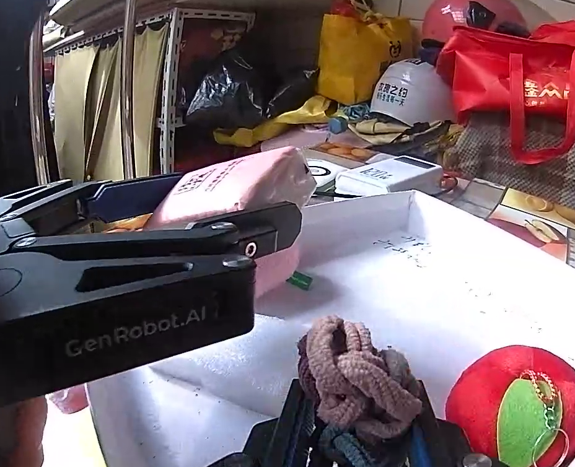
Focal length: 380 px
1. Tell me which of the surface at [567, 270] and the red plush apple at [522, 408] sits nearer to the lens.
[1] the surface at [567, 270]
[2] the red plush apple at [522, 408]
2
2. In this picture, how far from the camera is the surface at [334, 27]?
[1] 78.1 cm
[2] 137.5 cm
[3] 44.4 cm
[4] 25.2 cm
1
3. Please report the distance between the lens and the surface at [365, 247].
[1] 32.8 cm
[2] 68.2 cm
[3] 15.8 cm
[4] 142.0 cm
1
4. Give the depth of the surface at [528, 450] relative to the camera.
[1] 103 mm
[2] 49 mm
1
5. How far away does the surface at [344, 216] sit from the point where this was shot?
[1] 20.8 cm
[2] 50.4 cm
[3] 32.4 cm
3
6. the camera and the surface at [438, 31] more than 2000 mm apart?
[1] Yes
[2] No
2
